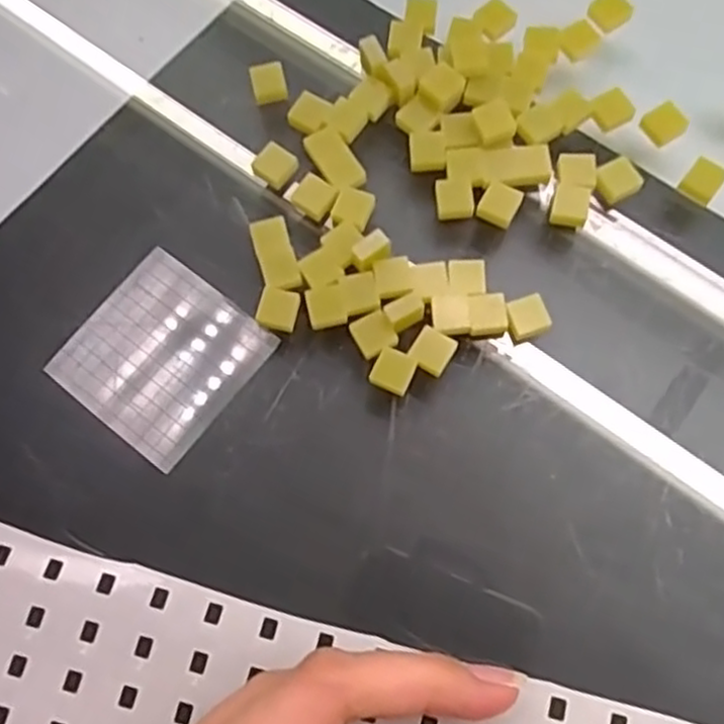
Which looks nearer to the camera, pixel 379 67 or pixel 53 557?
pixel 53 557

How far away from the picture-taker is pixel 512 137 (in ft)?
0.729

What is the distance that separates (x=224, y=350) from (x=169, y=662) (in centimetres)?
242.1

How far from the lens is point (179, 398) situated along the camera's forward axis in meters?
2.510

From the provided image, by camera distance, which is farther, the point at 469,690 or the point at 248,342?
the point at 248,342

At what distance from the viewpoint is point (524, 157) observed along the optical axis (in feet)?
0.727

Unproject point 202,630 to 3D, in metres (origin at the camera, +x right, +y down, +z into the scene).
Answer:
(-0.040, 0.067, 0.186)

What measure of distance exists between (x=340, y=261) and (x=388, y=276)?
0.048 ft

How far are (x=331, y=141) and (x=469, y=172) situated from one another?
4.3 cm

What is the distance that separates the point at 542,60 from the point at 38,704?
0.751 ft

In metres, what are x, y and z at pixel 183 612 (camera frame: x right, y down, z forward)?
(-0.045, 0.063, 0.188)

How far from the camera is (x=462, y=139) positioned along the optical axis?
0.734 ft

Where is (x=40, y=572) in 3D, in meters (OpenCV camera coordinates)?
(-0.083, 0.054, 0.192)

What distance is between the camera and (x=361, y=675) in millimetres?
159

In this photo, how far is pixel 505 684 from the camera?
168 millimetres

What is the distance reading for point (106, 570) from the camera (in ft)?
0.629

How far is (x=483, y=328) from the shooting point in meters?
0.207

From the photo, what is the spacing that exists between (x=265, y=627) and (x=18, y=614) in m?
0.063

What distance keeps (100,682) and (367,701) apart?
7.1 centimetres

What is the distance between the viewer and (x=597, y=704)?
0.178 metres

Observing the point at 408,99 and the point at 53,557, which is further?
the point at 408,99

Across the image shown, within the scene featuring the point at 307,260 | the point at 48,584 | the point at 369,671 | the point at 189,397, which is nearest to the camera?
the point at 369,671

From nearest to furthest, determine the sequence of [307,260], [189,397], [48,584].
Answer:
[48,584]
[307,260]
[189,397]
